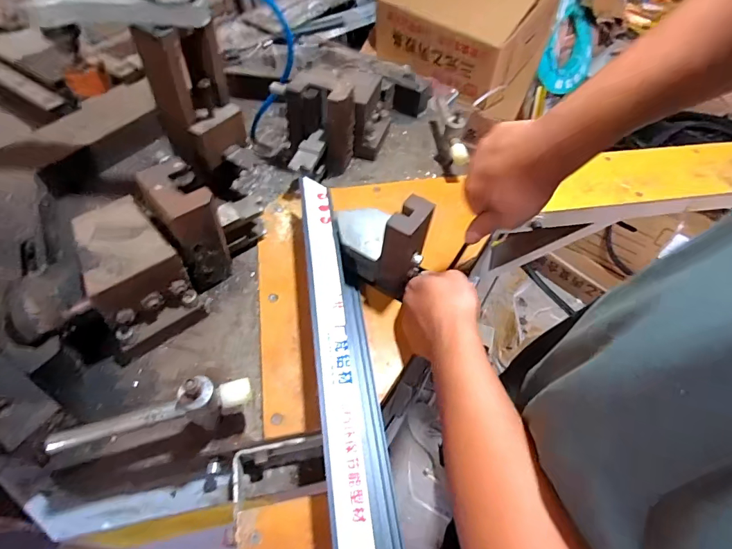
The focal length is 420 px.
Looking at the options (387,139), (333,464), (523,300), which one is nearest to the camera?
(333,464)

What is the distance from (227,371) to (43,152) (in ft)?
1.331

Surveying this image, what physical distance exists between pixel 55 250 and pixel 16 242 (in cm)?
3.7

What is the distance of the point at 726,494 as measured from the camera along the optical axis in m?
0.156

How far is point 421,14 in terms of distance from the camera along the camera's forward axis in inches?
54.64

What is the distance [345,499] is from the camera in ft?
1.040

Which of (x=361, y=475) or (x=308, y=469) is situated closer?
(x=361, y=475)

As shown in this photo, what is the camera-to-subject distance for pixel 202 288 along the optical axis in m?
0.485

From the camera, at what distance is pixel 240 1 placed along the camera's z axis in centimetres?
164.8

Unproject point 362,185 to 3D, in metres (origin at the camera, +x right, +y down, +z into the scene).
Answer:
(-0.005, -0.134, 0.627)

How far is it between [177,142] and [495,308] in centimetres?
139.2

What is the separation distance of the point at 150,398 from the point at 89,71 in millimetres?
375

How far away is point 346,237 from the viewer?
0.482 m

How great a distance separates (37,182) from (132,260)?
9.81 inches

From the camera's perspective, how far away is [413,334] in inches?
18.16

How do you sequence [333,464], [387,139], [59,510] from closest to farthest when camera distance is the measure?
[333,464] < [59,510] < [387,139]

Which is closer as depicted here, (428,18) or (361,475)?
(361,475)

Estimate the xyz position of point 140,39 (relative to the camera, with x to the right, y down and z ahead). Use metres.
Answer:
(-0.241, -0.251, 0.445)

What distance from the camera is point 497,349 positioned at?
1.524 metres

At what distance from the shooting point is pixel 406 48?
1487mm

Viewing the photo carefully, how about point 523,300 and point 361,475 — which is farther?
point 523,300

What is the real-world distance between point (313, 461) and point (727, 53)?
0.475m

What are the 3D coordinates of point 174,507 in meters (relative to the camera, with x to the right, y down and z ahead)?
(-0.184, 0.224, 0.401)
